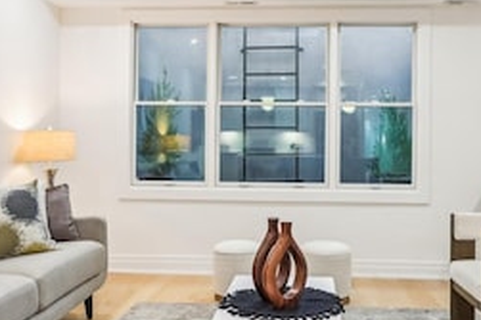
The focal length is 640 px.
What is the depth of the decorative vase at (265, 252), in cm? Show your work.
Endpoints: (273, 216), (259, 296)
Real size ≈ 37.1 cm
Size in the image = sqrt((273 - 259)^2 + (296 - 216)^2) = 81 px
Distance = focal length * real size / size in the image = 640 * 37.1 / 81 = 293.1 cm
